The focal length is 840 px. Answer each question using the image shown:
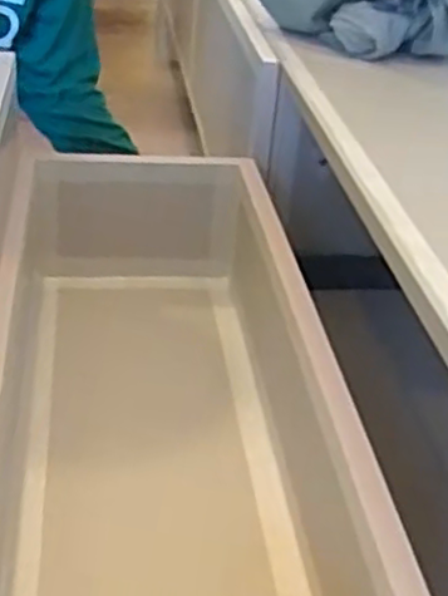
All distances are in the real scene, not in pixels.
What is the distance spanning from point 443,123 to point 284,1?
0.860 feet

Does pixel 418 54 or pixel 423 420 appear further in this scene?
pixel 418 54

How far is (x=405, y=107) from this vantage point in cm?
101.0

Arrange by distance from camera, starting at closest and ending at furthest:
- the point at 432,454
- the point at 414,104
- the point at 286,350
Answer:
the point at 286,350 < the point at 432,454 < the point at 414,104

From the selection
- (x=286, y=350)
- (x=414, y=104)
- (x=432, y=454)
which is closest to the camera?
(x=286, y=350)

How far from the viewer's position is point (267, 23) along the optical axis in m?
1.112

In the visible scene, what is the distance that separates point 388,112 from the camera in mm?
1011

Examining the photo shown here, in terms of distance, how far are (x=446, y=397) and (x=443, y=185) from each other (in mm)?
252

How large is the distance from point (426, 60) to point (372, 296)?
12.16 inches

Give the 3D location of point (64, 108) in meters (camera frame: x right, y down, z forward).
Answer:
(-0.207, -0.246, 1.082)

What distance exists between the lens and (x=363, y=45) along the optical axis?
992mm

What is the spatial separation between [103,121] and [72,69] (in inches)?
3.14

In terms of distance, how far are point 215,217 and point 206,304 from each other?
10.1cm

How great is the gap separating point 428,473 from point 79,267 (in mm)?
450

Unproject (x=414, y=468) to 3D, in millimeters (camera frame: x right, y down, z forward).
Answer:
(204, 181, 912)

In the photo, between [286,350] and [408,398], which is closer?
[286,350]

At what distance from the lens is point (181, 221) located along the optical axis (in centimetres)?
97.1

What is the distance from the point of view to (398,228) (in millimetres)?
625

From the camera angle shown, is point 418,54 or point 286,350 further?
point 418,54

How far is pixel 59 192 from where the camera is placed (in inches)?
36.98

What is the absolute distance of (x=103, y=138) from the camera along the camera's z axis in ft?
3.595

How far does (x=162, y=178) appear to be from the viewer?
3.137 ft

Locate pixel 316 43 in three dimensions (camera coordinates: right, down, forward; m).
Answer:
(0.123, -0.337, 1.084)
